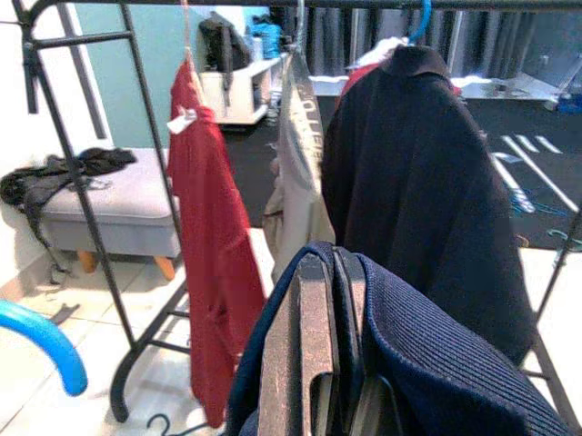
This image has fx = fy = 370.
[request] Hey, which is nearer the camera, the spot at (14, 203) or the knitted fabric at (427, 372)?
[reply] The knitted fabric at (427, 372)
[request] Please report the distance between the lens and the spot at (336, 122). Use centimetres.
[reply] Approx. 48 centimetres
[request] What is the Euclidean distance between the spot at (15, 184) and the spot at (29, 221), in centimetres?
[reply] Approx. 12 centimetres
